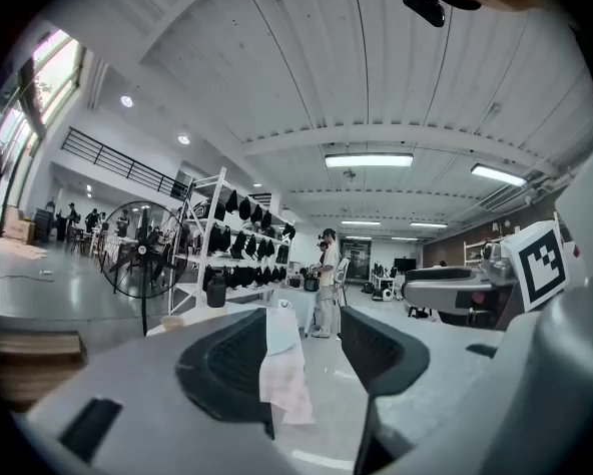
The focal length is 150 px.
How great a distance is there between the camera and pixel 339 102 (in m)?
1.349

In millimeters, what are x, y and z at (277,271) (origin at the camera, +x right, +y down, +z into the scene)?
(-332, 600, 2661)

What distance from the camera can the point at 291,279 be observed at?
2.815 meters

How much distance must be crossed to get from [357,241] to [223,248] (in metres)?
5.482

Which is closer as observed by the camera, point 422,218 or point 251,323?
point 251,323

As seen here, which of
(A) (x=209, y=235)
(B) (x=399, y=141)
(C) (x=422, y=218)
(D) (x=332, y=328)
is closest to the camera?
(A) (x=209, y=235)

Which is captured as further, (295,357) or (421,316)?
(421,316)

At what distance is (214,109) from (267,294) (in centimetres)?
350.7

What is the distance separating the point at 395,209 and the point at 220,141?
4694 millimetres

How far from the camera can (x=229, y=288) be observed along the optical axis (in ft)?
5.629

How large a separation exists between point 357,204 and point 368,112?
298.1cm

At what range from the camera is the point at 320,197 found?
3.848m

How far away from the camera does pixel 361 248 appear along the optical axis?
586.2 centimetres

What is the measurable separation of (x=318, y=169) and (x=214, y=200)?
7.047ft

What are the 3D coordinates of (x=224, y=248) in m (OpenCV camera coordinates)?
(-0.772, 0.115, 1.555)

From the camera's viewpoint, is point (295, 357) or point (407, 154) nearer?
point (295, 357)

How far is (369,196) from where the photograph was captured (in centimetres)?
339.3

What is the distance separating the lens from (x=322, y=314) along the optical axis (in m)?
2.305

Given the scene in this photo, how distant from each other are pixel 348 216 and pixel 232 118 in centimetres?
443.8

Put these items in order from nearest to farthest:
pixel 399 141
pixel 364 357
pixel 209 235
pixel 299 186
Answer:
pixel 364 357
pixel 209 235
pixel 399 141
pixel 299 186

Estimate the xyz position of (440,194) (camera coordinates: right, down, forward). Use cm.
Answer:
(347.8, -102.4, 270.0)

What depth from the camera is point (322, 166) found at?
2.722m

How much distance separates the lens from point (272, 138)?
6.758ft
